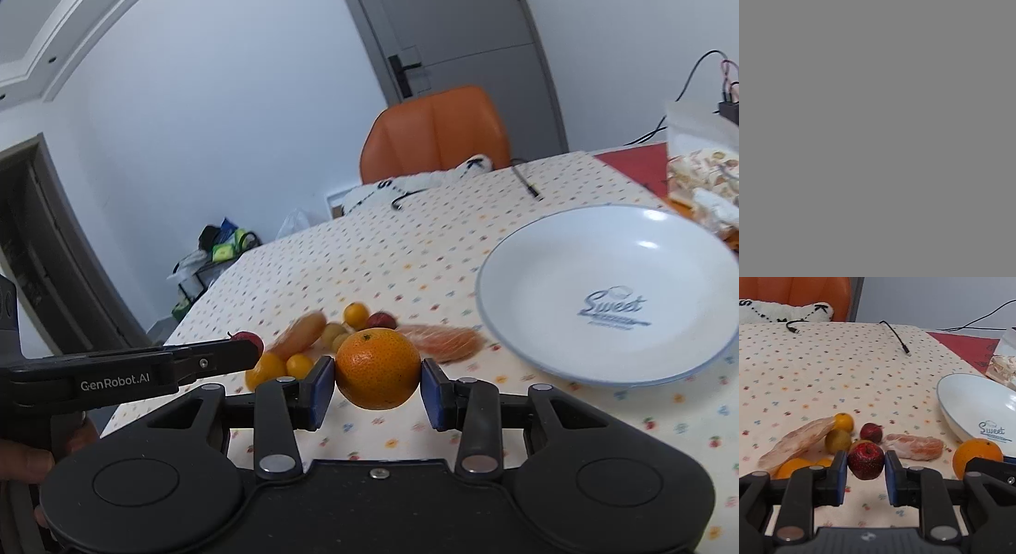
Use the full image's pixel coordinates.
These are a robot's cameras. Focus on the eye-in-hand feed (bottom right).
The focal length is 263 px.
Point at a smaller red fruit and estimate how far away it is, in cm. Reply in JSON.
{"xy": [871, 432], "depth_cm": 27.8}
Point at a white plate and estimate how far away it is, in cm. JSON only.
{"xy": [994, 412], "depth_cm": 38.9}
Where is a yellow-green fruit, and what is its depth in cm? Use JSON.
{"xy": [838, 440], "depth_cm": 25.2}
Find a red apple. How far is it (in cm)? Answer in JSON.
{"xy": [866, 460], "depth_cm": 14.0}
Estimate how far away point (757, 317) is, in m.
0.79
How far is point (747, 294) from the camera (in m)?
0.83
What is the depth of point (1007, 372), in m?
0.50
